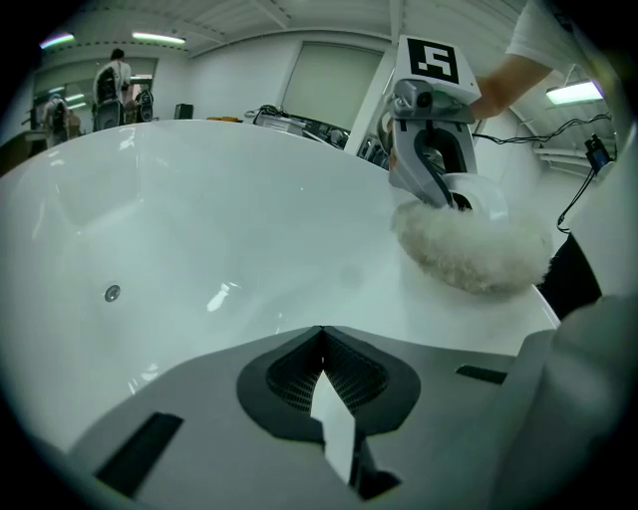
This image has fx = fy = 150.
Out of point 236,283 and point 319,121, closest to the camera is point 236,283.
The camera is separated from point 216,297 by 41cm.
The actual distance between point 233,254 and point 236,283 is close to 9cm.
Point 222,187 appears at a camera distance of 35cm.
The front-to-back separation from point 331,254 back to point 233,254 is 9cm.
